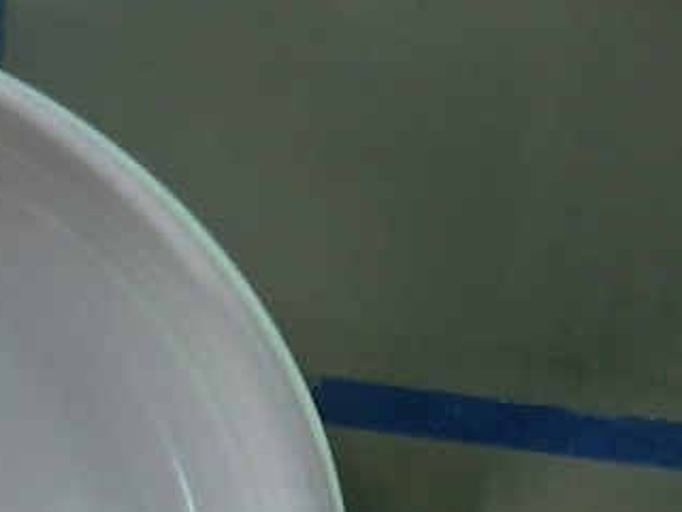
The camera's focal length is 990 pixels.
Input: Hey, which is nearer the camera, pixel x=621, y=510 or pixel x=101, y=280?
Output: Pixel x=101, y=280.
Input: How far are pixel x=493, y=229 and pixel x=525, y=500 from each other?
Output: 5.5cm.
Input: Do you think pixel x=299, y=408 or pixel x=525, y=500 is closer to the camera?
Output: Pixel x=299, y=408.
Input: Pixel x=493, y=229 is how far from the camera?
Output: 18.8cm.
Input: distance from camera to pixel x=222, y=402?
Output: 16.6cm.
